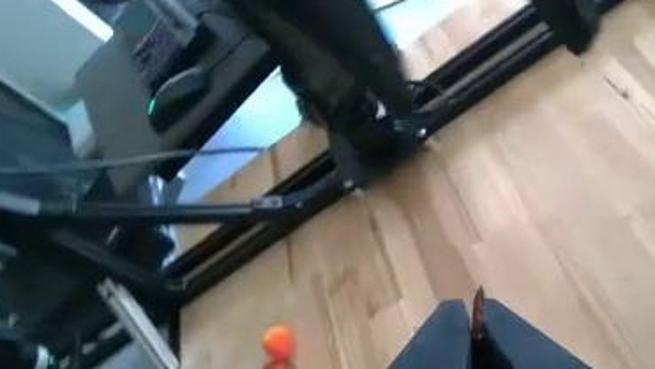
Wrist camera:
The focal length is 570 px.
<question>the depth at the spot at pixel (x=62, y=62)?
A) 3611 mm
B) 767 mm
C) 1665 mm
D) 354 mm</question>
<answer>A)</answer>
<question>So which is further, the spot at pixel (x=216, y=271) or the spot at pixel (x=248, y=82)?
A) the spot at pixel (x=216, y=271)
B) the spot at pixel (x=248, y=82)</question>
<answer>B)</answer>
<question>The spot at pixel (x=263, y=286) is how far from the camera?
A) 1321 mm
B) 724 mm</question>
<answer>B)</answer>
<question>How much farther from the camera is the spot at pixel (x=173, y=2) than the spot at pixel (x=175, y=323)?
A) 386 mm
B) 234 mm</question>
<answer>A)</answer>
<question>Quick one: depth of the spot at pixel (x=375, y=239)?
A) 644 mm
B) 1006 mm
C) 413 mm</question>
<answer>A)</answer>
